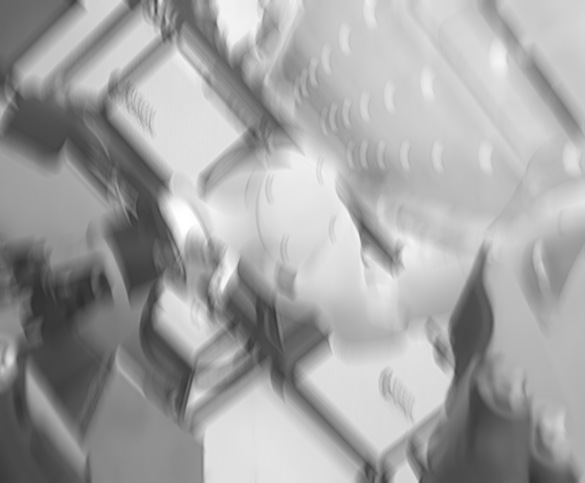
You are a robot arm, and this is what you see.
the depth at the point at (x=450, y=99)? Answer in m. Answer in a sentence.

The depth of the point at (x=450, y=99) is 6.89m.

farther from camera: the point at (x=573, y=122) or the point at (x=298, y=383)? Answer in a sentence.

Of the point at (x=573, y=122) and the point at (x=298, y=383), the one farther from the camera is the point at (x=573, y=122).

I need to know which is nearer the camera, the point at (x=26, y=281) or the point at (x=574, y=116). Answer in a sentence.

The nearer to the camera, of the point at (x=26, y=281) and the point at (x=574, y=116), is the point at (x=26, y=281).

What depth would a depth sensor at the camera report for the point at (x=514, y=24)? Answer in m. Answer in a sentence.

The camera's distance to the point at (x=514, y=24) comes out to 5.50m.

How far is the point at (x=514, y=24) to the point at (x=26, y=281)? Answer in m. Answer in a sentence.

A string stretched from the point at (x=514, y=24) to the point at (x=26, y=281) would measure 6.46m.

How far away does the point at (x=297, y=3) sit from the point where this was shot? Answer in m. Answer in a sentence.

The depth at the point at (x=297, y=3) is 6.43m.

